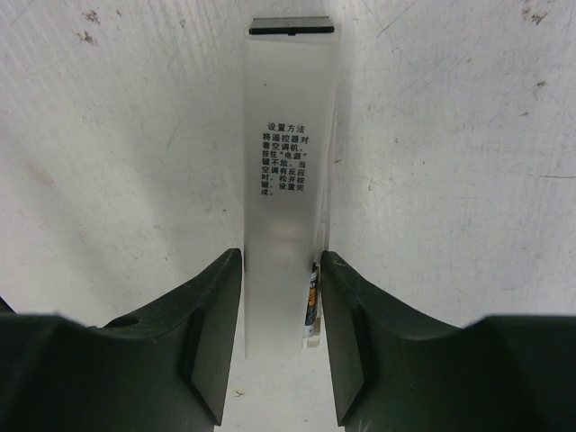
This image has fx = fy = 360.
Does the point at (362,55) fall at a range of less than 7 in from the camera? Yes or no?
Yes.

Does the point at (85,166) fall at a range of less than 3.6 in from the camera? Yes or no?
No.

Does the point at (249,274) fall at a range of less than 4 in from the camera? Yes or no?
No.

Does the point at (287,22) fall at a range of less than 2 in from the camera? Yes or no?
No.

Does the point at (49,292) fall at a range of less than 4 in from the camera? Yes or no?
No.

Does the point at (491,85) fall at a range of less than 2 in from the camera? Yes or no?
No.

